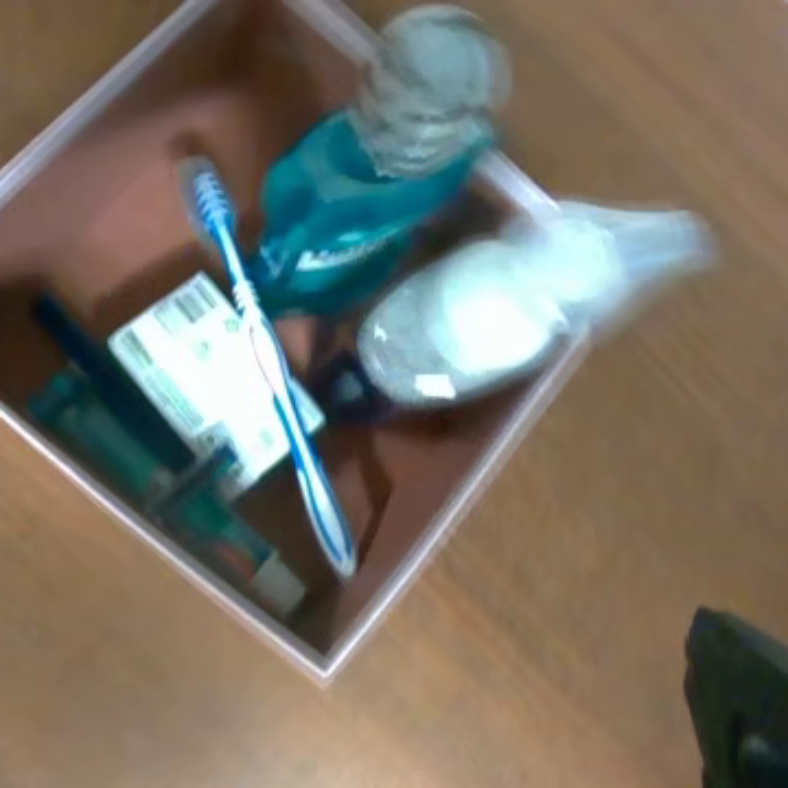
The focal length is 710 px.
the container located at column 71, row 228 side relative to gripper (left/right) ... Left
the toothbrush horizontal side vs hand ... Left
TCP centering move for the teal bottle ... 1.6 centimetres to the right, 4.2 centimetres up
tool tip to the teal bottle along axis ... 14.8 centimetres
